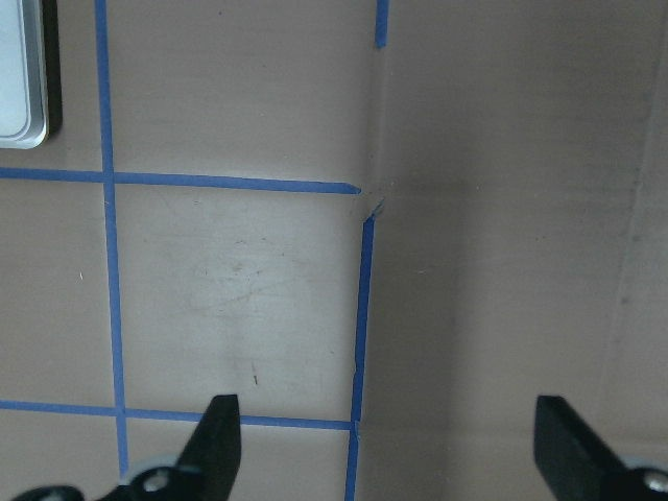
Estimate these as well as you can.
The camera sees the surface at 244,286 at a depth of 0.46 m.
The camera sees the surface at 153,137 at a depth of 0.43 m.
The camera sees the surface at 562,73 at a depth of 0.41 m.
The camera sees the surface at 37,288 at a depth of 0.47 m.
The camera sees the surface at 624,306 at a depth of 0.46 m.
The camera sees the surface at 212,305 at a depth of 0.47 m.
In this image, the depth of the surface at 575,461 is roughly 0.11 m.
